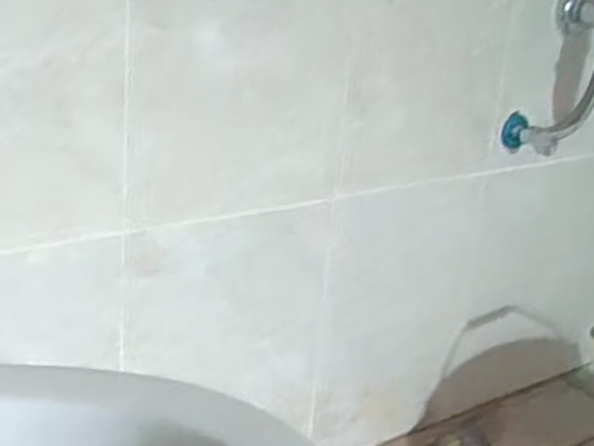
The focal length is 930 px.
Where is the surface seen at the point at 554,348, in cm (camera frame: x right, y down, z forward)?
(39.3, 19.2, 139.1)

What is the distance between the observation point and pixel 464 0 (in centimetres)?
107.9

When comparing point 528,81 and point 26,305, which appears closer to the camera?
point 26,305

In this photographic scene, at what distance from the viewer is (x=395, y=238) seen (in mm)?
1091

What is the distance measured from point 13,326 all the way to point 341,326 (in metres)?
0.401

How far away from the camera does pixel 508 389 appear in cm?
137.2

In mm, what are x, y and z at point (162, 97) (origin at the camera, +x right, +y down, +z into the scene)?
(-120, -113, 855)

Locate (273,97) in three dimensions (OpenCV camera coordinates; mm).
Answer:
(-23, -125, 933)

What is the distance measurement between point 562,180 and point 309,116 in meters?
0.453

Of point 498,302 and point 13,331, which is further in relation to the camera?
point 498,302

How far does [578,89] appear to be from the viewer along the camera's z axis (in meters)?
1.218

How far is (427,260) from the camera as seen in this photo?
3.770 feet

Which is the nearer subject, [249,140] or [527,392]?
[249,140]

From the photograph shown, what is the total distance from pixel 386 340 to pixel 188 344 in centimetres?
30.0

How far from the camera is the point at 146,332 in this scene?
0.907m

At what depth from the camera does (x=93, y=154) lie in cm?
83.1

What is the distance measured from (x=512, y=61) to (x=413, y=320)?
345 millimetres

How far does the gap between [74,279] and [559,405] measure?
0.768 metres

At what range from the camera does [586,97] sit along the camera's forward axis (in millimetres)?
1232

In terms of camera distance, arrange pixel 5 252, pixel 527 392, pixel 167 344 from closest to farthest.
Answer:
1. pixel 5 252
2. pixel 167 344
3. pixel 527 392

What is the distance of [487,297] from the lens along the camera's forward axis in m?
1.241

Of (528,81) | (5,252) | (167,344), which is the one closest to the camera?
(5,252)

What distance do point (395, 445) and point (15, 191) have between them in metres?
0.622
